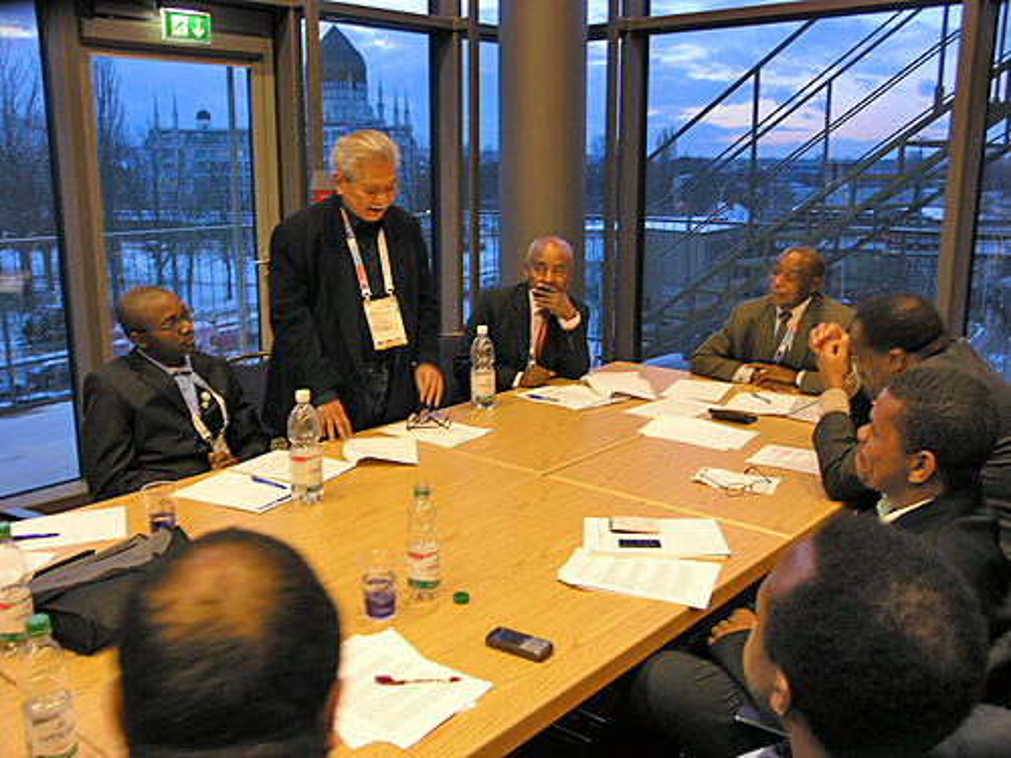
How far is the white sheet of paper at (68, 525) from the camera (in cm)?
236.9
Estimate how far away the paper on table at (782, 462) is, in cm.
304.3
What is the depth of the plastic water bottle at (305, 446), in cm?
251.8
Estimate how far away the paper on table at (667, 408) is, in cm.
366.2
